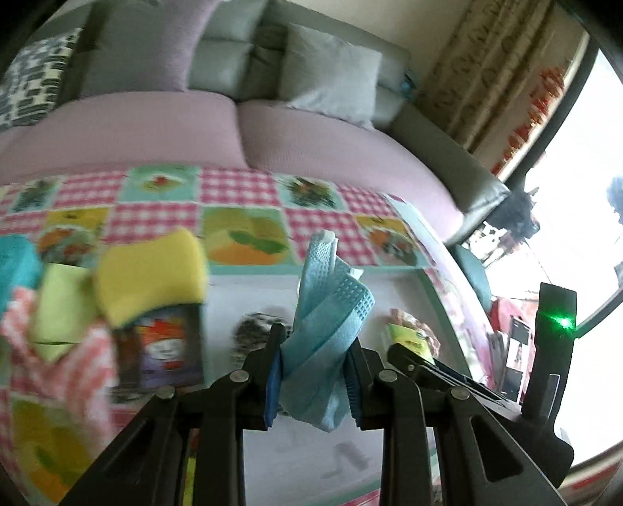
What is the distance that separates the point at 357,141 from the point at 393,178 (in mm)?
178

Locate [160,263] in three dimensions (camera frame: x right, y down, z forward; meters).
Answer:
(-0.118, 0.007, 0.164)

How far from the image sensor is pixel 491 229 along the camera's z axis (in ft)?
4.699

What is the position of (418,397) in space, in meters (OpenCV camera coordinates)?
(0.034, 0.045, 0.061)

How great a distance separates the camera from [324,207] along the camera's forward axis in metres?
0.391

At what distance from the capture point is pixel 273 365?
0.272ft

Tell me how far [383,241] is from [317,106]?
594 millimetres

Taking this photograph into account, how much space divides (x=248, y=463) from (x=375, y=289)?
0.247 metres

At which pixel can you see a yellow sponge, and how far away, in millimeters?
[152, 277], 153 millimeters

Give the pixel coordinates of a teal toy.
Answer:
(9, 269)

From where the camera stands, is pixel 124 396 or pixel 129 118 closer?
pixel 124 396

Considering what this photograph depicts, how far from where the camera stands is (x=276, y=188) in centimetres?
37.7

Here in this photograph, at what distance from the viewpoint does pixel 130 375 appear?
14.4 cm

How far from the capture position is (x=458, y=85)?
100.9cm

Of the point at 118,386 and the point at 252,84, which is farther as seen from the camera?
the point at 252,84

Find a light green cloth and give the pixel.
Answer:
(60, 317)

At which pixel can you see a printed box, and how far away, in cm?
[167,348], 15.9 cm

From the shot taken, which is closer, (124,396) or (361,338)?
(124,396)

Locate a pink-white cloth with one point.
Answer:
(73, 372)

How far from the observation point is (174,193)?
29.1 cm

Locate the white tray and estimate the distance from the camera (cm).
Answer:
(422, 281), 32.5 cm

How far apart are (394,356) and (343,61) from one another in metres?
0.930

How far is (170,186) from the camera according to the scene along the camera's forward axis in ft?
0.971
